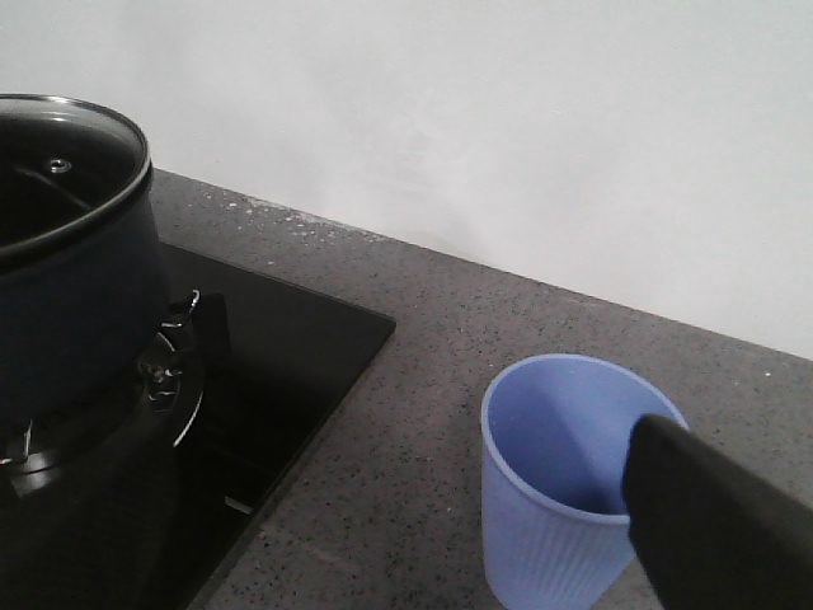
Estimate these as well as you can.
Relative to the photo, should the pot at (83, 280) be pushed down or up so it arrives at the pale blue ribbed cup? down
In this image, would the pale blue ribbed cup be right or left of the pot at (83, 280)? right
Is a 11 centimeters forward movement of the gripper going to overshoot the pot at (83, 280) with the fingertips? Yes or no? no
